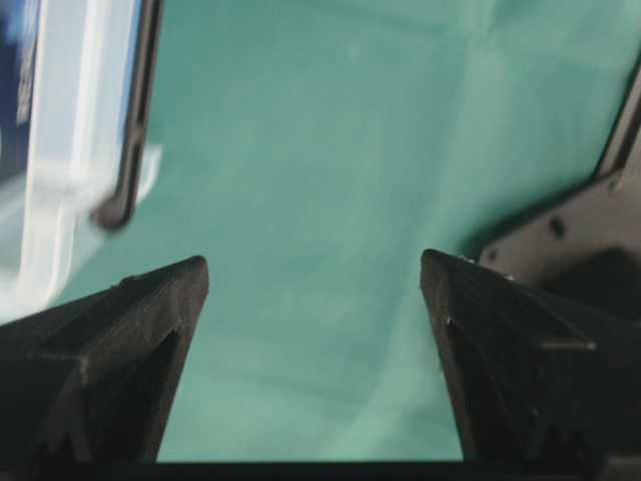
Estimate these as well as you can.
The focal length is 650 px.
The camera depth at the spot at pixel <533, 141> is 371mm.
The segment joining the spot at pixel <533, 141> and the spot at pixel <346, 89> has a length of 111mm.
The camera depth at the spot at pixel <346, 89> is 364mm.
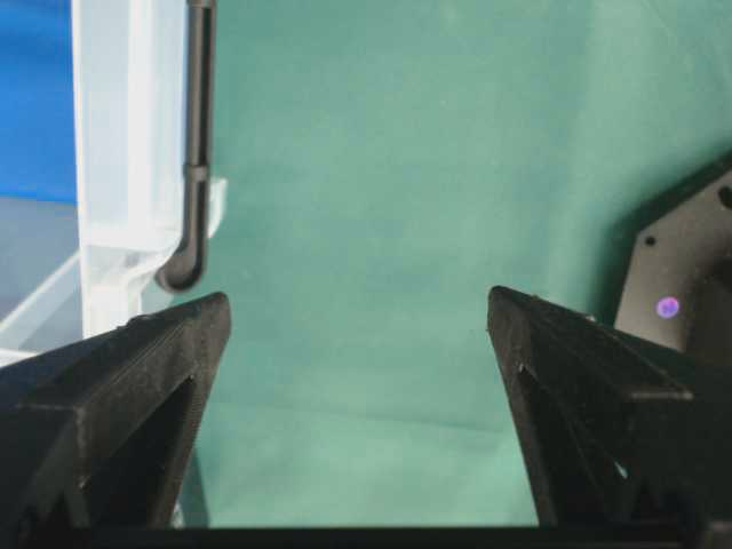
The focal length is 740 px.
The camera depth at the spot at pixel <392, 211> is 325mm.
The segment joining the spot at pixel <392, 211> and the spot at pixel <333, 135> has a length of 42mm.
The camera depth at the spot at pixel <639, 37> is 291mm.
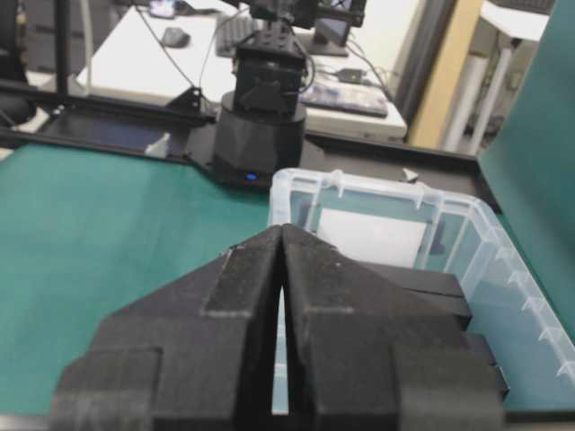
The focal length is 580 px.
The camera depth at the spot at pixel <116, 138> is 855mm.
The segment joining the spot at pixel <15, 402> and the spot at pixel <116, 138> has a length of 497mm.
The camera depth at the spot at pixel <155, 156> is 814mm.
